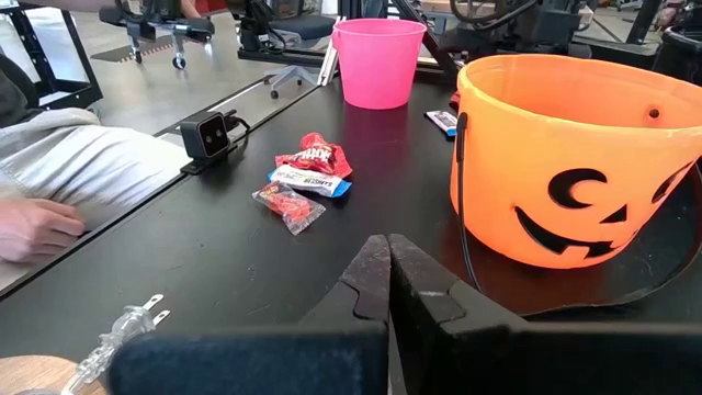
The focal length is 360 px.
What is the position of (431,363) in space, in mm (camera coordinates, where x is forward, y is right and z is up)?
(65, 15, -31)

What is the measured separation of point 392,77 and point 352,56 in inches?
2.70

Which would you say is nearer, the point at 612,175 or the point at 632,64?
the point at 612,175

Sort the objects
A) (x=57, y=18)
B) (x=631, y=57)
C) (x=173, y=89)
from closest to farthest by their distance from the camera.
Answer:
(x=631, y=57), (x=57, y=18), (x=173, y=89)

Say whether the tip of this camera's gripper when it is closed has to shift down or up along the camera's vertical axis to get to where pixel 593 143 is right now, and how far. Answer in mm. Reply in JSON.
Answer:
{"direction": "up", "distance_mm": 49}

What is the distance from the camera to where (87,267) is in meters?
0.280

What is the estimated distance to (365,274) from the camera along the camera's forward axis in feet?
0.254

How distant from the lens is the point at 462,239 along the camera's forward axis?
0.988ft

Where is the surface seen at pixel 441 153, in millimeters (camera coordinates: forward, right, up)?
(460, 119, 55)

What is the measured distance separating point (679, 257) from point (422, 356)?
1.184ft

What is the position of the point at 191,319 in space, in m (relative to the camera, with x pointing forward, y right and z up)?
(0.244, -0.109, -0.086)

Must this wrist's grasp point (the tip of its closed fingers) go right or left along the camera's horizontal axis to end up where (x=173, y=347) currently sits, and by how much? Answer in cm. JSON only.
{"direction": "left", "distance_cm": 2.8}

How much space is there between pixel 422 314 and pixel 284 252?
0.243 metres

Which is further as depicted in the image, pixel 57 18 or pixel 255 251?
pixel 57 18

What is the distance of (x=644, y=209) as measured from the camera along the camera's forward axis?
242 millimetres

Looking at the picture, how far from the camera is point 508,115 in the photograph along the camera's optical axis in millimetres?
231

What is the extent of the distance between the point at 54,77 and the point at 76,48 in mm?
252

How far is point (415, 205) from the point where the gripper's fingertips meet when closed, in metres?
0.258

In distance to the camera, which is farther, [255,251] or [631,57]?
[631,57]

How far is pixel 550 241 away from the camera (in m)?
0.271

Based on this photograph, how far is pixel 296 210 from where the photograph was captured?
338 millimetres

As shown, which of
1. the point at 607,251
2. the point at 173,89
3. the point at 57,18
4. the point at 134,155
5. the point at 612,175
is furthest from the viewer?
the point at 173,89

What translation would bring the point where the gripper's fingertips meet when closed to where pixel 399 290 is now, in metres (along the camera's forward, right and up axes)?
(-0.024, 0.002, -0.004)

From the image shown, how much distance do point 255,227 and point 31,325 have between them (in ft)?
0.545

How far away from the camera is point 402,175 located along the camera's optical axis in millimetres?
413

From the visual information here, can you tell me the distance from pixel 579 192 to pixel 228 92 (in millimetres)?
3296

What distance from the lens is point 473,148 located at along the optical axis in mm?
279
